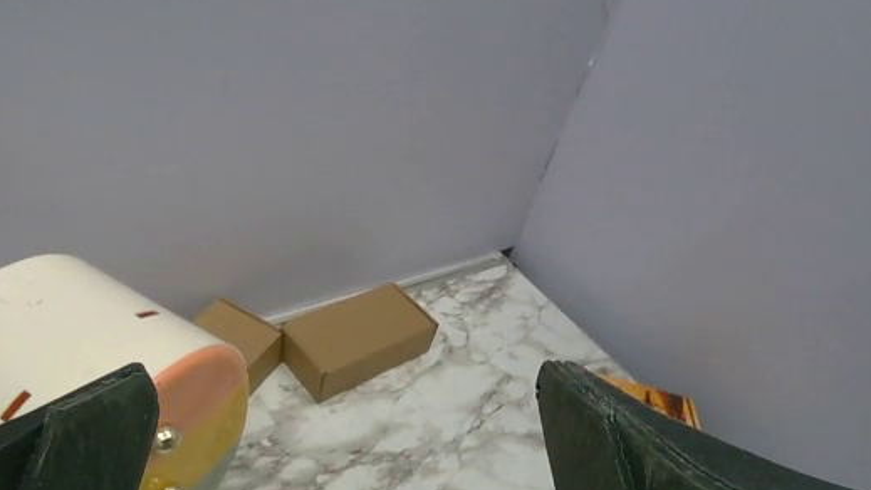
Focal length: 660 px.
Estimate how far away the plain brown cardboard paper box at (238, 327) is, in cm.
79.7
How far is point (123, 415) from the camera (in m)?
0.129
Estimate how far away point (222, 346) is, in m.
0.503
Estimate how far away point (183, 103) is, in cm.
61.2
